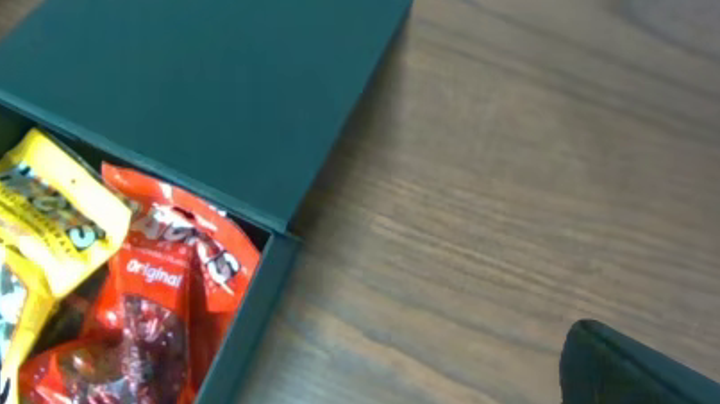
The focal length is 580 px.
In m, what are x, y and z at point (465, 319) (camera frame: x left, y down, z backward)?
(-0.057, 0.064, -0.342)

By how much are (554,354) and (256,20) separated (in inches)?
9.82

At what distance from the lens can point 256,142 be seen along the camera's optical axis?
285 millimetres

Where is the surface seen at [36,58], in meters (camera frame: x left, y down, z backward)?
(0.178, -0.079, -0.293)

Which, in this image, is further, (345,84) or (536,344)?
(536,344)

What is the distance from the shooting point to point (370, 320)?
1.128ft

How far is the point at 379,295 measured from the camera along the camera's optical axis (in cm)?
34.5

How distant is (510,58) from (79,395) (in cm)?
30.9

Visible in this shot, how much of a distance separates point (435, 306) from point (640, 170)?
0.137 meters

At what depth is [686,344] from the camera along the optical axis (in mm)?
338

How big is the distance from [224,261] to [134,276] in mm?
49

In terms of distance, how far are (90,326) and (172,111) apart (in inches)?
5.49

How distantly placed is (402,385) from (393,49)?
0.648 ft

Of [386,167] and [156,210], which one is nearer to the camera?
[156,210]

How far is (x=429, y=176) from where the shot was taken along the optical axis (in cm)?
35.2

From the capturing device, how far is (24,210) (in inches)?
11.89

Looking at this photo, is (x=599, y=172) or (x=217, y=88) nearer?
(x=217, y=88)

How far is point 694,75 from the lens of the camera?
0.354m

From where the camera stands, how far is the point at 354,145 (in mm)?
355

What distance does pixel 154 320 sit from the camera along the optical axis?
0.987 feet

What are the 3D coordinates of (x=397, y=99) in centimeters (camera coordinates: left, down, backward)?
(-2.2, -6.3, -35.8)
